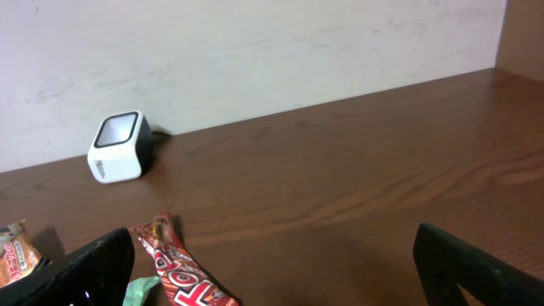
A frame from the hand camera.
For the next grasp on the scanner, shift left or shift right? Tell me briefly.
Confirmed: left.
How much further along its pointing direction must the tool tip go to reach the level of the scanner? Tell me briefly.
The scanner is 34.8 cm ahead.
